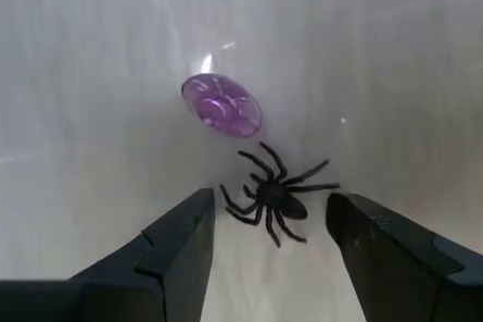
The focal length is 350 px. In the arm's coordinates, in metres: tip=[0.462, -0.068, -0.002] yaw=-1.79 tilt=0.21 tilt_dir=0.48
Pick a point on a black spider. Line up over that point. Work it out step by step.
Black spider: pixel (272, 199)
Spot straight below the gripper: (284, 208)
Error right in the picture ~ -0.003 m
Error up in the picture ~ 0.004 m
Picture right, in the arm's axes = (cos(yaw), sin(yaw)) = (cos(-1.79), sin(-1.79)) = (-0.217, -0.976)
Picture up, in the arm's axes = (-sin(yaw), cos(yaw)) = (0.976, -0.217)
Move = error right * picture right + error up * picture up = -0.003 * (-0.217, -0.976) + 0.004 * (0.976, -0.217) = (0.005, 0.002) m
Target = tip + move = (0.462, -0.068) + (0.005, 0.002) = (0.467, -0.066) m
Distance to move = sqrt(0.005**2 + 0.002**2) = 0.005 m
Lined up before the move (within 0.02 m)? 0.005 < 0.02, so yes
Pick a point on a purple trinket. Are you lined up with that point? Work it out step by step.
Purple trinket: pixel (221, 106)
Spot straight below the gripper: (284, 208)
Error right in the picture ~ -0.017 m
Error up in the picture ~ 0.032 m
Picture right, in the arm's axes = (cos(yaw), sin(yaw)) = (cos(-1.79), sin(-1.79)) = (-0.217, -0.976)
Picture up, in the arm's axes = (-sin(yaw), cos(yaw)) = (0.976, -0.217)
Move = error right * picture right + error up * picture up = -0.017 * (-0.217, -0.976) + 0.032 * (0.976, -0.217) = (0.035, 0.010) m
Target = tip + move = (0.462, -0.068) + (0.035, 0.010) = (0.497, -0.058) m
Distance to move = sqrt(0.035**2 + 0.010**2) = 0.036 m
Lined up (within 0.02 m)? 0.036 >= 0.02, so no
